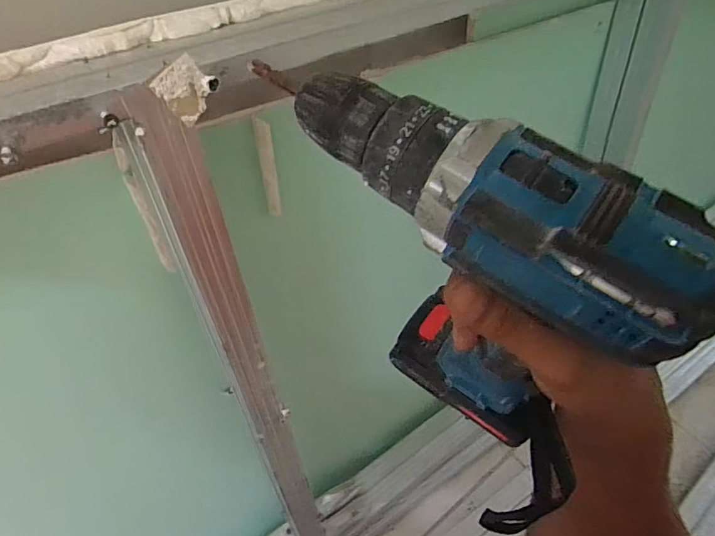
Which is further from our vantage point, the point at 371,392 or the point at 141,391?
the point at 141,391

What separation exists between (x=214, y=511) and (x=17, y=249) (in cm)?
49.1

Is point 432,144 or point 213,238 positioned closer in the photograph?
point 432,144

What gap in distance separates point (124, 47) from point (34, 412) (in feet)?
2.03

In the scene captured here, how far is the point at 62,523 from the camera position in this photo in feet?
2.19

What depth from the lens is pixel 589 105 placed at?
647 mm

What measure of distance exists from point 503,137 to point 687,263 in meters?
0.08

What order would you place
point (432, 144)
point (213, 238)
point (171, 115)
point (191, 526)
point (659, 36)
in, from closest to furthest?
1. point (432, 144)
2. point (171, 115)
3. point (213, 238)
4. point (659, 36)
5. point (191, 526)

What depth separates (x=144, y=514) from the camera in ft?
2.36

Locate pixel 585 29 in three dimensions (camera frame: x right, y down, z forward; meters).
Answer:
(0.296, -0.310, 0.603)

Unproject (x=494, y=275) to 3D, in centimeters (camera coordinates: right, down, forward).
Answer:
(5.8, 0.3, 19.4)

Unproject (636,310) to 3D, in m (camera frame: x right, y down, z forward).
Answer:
(0.095, 0.015, 0.157)

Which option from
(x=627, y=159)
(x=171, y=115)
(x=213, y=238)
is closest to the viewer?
(x=171, y=115)

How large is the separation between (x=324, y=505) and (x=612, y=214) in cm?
66.0

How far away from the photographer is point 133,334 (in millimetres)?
731

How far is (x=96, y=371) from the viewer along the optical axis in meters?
0.71

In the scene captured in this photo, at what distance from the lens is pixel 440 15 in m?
0.34

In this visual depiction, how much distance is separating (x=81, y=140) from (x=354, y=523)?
2.019ft

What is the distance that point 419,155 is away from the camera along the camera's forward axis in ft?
0.61

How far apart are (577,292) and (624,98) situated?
572 mm

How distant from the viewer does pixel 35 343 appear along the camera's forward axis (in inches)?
26.60

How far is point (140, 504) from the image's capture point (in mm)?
719

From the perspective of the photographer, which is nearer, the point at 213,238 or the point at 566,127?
the point at 213,238
